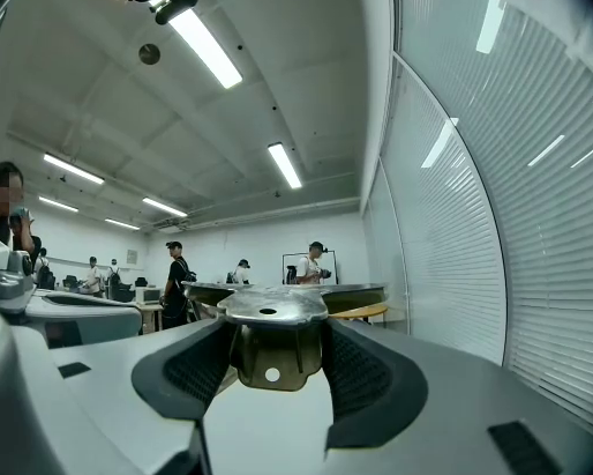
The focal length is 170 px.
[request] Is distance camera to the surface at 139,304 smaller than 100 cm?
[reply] No
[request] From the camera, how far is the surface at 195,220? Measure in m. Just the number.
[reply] 5.215
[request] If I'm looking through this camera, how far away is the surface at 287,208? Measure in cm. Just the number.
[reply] 399.2
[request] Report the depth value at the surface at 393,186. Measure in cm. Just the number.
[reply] 155.6
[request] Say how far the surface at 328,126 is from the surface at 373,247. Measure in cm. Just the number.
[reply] 229.3
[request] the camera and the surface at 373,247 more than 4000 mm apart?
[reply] No
